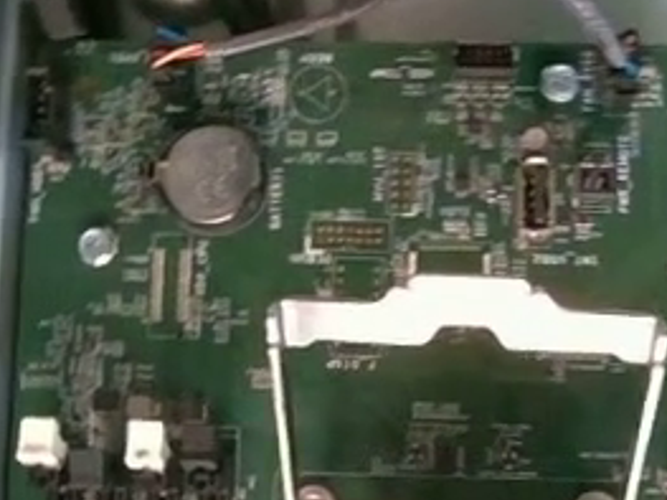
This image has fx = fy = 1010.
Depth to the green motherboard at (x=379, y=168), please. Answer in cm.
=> 20.8 cm.
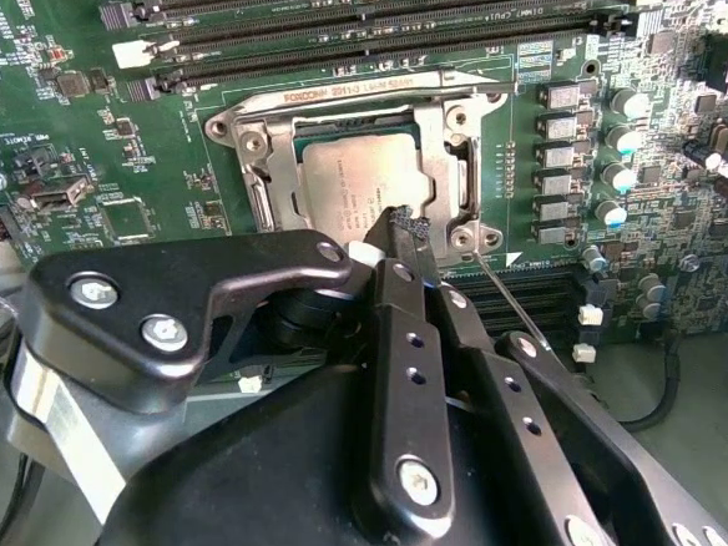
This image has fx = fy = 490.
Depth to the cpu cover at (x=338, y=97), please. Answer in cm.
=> 16.3 cm.
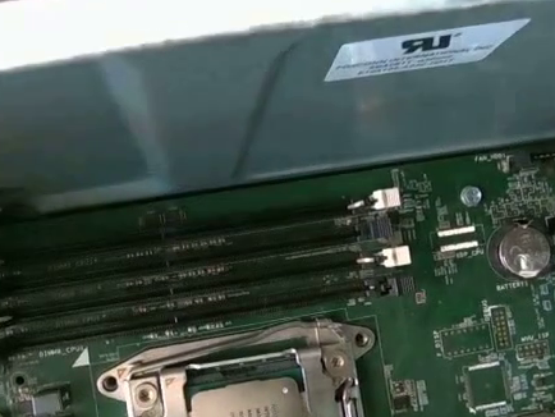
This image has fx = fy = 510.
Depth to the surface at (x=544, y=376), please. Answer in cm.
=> 20.0 cm.
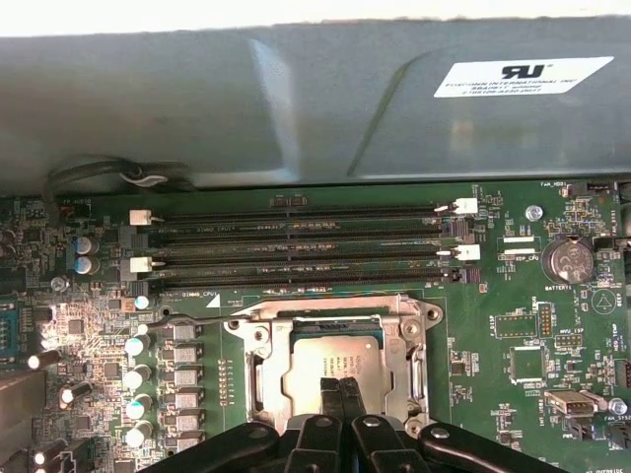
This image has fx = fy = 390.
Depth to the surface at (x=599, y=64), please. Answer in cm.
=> 7.5 cm.
